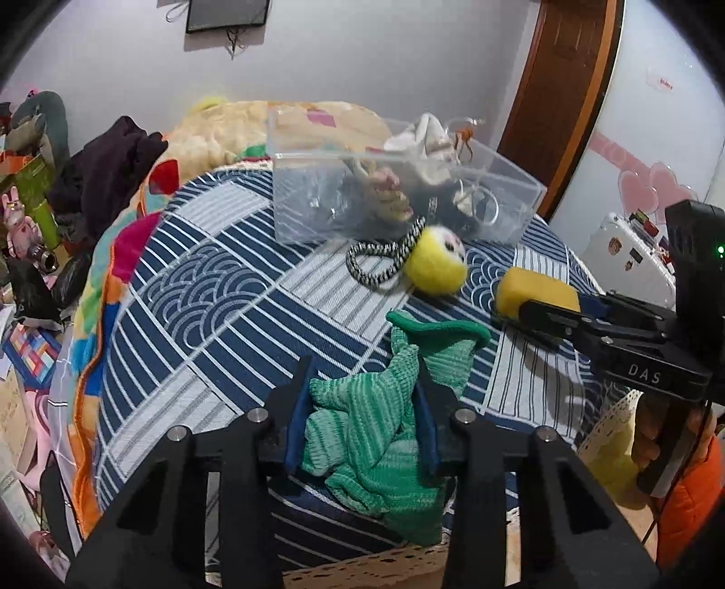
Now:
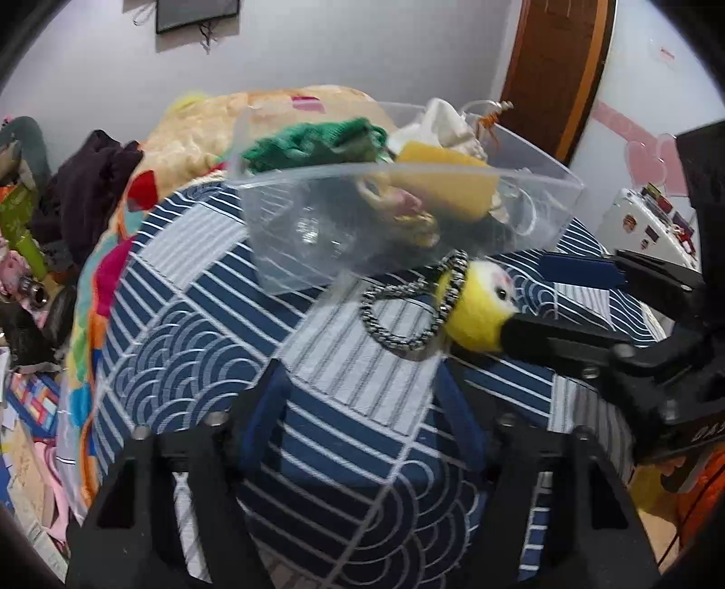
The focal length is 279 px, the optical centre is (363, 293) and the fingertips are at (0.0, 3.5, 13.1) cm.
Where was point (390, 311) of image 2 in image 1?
[369, 262]
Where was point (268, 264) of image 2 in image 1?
[282, 226]
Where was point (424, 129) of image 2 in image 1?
[413, 138]
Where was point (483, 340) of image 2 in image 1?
[434, 278]
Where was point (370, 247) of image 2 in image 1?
[359, 217]
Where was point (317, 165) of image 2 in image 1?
[326, 149]
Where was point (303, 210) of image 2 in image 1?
[312, 185]
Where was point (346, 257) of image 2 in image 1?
[341, 224]
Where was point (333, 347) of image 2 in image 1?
[323, 279]
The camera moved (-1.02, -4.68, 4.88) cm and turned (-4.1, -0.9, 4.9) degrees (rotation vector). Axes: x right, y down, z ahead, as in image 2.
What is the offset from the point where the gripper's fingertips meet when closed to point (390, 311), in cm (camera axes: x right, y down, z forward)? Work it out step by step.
Same point in image 1: (369, 262)
Lens distortion: small
Without the rotation = (369, 262) rotated by (4.1, 0.9, -4.9) degrees = (370, 241)
Parallax in y = 241 - 311 = -70 px
Pixels from centre = 241 - 293 = -52 px
Depth = (focal length * move down - pixels from centre * move ahead) / parallax = (279 * (-4.68) - (-52) * 4.88) / (-70) = (-1305.72 - (-253.76)) / (-70) = -1051.96 / (-70) = 15.0 cm
Right of the camera = (x - centre x) * depth / focal length = (390 - 363) * 15.0 / 279 = 1.5 cm
Down from the camera = (y - centre y) * depth / focal length = (311 - 293) * 15.0 / 279 = 1.0 cm
Offset = (right, down, depth) - fingertips = (1.5, 1.0, 15.0) - (0.0, 3.5, 13.1) = (1.5, -2.5, 1.9) cm
If I closed now, would that point be between the fingertips? no
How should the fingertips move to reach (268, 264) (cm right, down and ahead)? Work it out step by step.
Same point in image 1: (282, 226)
Lens distortion: too large to triangulate
Estimated depth ≈ 13.1 cm
Right of the camera = (x - centre x) * depth / focal length = (268 - 363) * 13.1 / 279 = -4.5 cm
Down from the camera = (y - centre y) * depth / focal length = (264 - 293) * 13.1 / 279 = -1.4 cm
Offset = (right, down, depth) - fingertips = (-4.5, -1.4, 13.1) - (0.0, 3.5, 13.1) = (-4.5, -4.9, 0.0) cm
If I closed now, would that point be between the fingertips? no
